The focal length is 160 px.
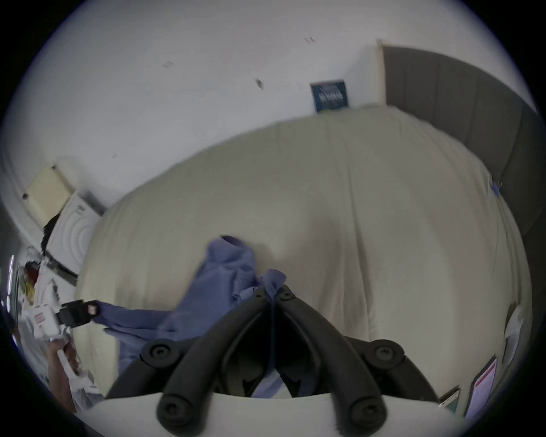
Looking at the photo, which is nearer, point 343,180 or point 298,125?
point 343,180

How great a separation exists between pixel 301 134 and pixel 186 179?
1.489ft

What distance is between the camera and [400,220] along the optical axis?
0.223m

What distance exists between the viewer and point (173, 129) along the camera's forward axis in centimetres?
63.5

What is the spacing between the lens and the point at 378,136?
372 mm

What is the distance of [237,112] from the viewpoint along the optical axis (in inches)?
25.09

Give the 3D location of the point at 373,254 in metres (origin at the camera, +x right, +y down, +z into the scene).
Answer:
(0.153, 0.054, 0.212)

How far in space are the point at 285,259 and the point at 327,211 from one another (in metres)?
0.114

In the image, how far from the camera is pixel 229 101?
0.594 metres

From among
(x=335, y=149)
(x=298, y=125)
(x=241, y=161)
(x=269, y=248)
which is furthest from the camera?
(x=298, y=125)

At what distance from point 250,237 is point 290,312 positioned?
0.234m

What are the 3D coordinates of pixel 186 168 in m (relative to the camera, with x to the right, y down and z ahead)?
(-0.379, -0.224, 0.626)

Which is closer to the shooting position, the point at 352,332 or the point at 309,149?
the point at 352,332

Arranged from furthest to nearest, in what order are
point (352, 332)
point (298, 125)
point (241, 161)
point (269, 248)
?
point (298, 125) > point (241, 161) > point (269, 248) > point (352, 332)

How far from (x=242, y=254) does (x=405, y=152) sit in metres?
0.456

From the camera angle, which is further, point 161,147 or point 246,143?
point 161,147

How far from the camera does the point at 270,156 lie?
0.459 metres

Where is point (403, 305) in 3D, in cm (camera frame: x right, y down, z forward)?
(18.0, 11.9, 15.3)

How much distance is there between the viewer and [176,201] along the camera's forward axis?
1.542ft

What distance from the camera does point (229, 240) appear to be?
12.08 inches

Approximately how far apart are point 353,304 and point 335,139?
1.400ft

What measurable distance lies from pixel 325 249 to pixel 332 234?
29 mm

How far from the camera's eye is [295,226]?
0.936 feet
